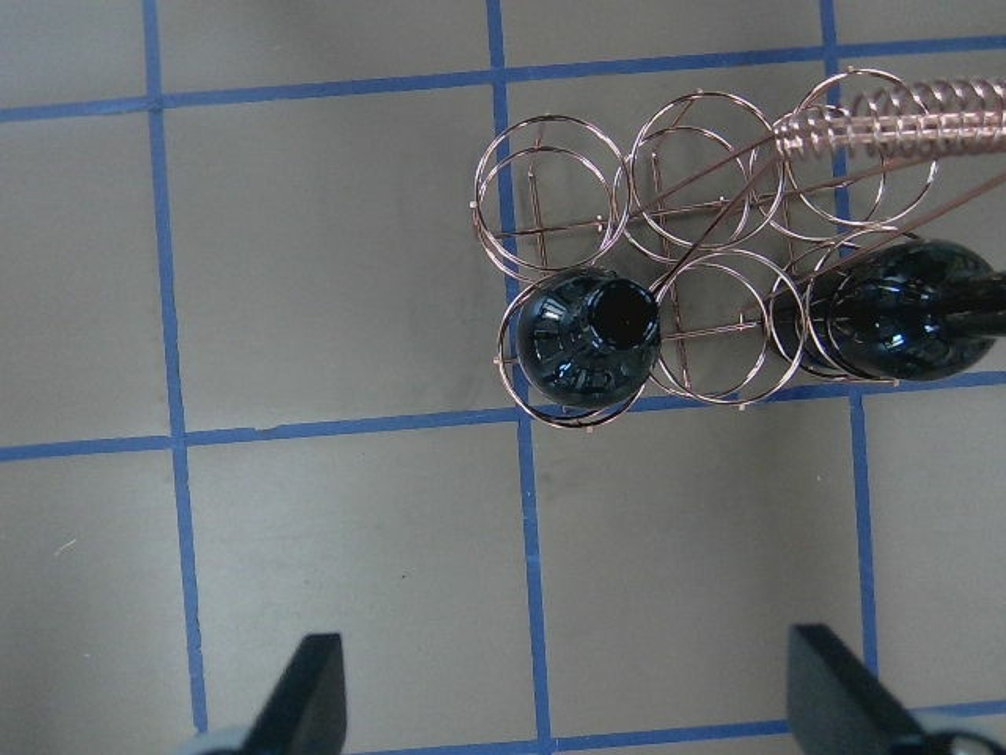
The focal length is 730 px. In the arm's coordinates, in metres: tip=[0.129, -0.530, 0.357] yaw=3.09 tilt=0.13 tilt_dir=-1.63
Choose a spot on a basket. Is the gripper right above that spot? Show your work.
Basket: pixel (896, 118)
Where the gripper would land: (526, 478)
Offset right in the picture ≈ 0.093 m
Offset up in the picture ≈ 0.126 m
Picture right, in the arm's axes = (cos(yaw), sin(yaw)) = (cos(3.09), sin(3.09)) = (-0.999, 0.052)
Picture up, in the arm's axes = (-sin(yaw), cos(yaw)) = (-0.052, -0.999)
Move = offset right × picture right + offset up × picture up = 0.093 × (-0.999, 0.052) + 0.126 × (-0.052, -0.999) = (-0.099, -0.121) m
New position = tip + move = (0.129, -0.530) + (-0.099, -0.121) = (0.030, -0.651) m
Length of the move = √((-0.099)² + (-0.121)²) = 0.156 m
Lined up (within 0.02 m)? 0.156 ≥ 0.02, so no
